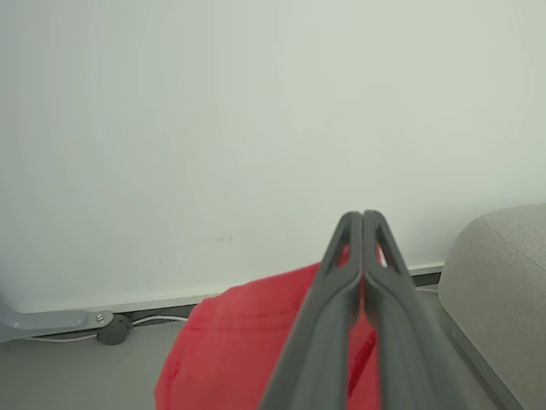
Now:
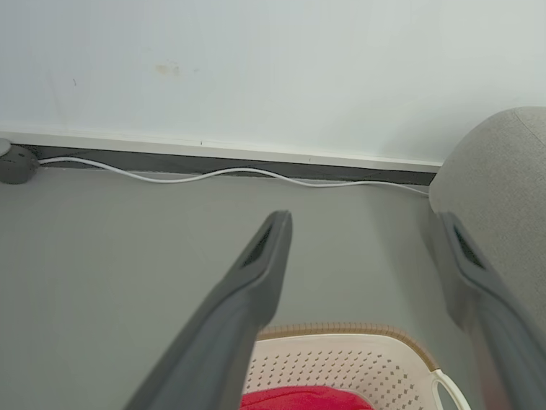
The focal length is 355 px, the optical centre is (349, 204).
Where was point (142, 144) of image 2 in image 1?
[206, 296]
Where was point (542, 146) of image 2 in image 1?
[506, 243]
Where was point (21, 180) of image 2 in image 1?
[119, 341]
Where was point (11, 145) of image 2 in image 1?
[113, 314]
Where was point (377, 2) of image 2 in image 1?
[362, 164]
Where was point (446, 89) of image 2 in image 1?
[431, 206]
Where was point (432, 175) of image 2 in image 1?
[438, 275]
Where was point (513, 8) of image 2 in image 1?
[463, 142]
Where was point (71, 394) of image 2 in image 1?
out of view
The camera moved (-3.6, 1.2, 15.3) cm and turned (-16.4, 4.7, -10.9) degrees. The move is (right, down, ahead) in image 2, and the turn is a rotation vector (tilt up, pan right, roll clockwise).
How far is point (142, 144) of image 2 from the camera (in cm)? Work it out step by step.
In image 1: (206, 296)
Lens distortion: small
Corrected for the turn = (206, 296) rotated by (16.4, -4.7, 10.9) degrees = (169, 163)
Shift in x = 169 - 142 = 27 px
Pixels from centre = 169 - 349 = -180 px
Depth = (focal length × move right - pixels from centre × move ahead) / shift = (355 × (-3.6) - (-180) × 15.3) / 27 = (-1278 - (-2754)) / 27 = 1476 / 27 = 54.7 cm
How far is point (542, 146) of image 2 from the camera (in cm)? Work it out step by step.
In image 1: (506, 243)
Lens distortion: small
Corrected for the turn = (506, 243) rotated by (16.4, -4.7, 10.9) degrees = (472, 167)
Shift in x = 472 - 542 = -70 px
Pixels from centre = 472 - 349 = 123 px
Depth = (focal length × move right - pixels from centre × move ahead) / shift = (355 × (-3.6) - 123 × 15.3) / (-70) = (-1278 - 1881.9) / (-70) = -3159.9 / (-70) = 45.1 cm
